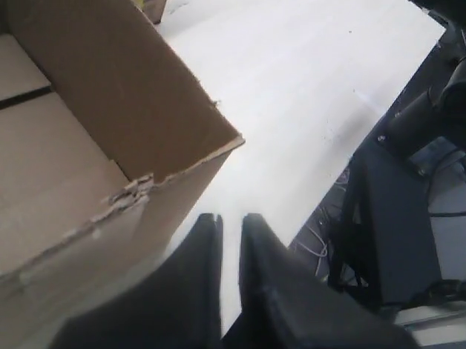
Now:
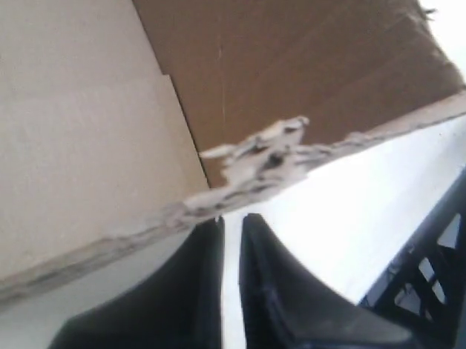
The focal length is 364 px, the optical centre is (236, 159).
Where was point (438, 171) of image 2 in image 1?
[327, 161]
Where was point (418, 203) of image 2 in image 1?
[312, 188]
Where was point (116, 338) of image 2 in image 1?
on the gripper
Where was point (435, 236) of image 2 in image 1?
[351, 216]
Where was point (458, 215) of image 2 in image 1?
[358, 193]
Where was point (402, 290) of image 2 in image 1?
[341, 269]
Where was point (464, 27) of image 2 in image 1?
[336, 48]
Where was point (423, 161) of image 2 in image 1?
[312, 157]
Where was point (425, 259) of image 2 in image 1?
[348, 236]
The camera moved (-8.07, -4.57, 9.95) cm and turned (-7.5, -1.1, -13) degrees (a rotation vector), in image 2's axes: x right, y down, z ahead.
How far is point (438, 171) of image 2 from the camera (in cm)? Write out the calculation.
Match in image 1: (327, 161)
Lens distortion: small
With the camera's turn undone = (327, 161) rotated by (7.5, 1.1, 13) degrees = (337, 135)
Disparity in x = 337 - 438 = -101 px
Pixels from centre = 337 - 236 = 101 px
Depth = (focal length · move right - pixels from centre · move ahead) / disparity = (364 · (-8.07) - 101 · 9.95) / (-101) = (-2937.48 - 1004.95) / (-101) = -3942.43 / (-101) = 39.0 cm
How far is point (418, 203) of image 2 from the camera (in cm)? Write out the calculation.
Match in image 1: (312, 188)
Lens distortion: small
With the camera's turn undone = (312, 188) rotated by (7.5, 1.1, 13) degrees = (316, 158)
Disparity in x = 316 - 418 = -102 px
Pixels from centre = 316 - 236 = 80 px
Depth = (focal length · move right - pixels from centre · move ahead) / disparity = (364 · (-8.07) - 80 · 9.95) / (-102) = (-2937.48 - 796) / (-102) = -3733.48 / (-102) = 36.6 cm
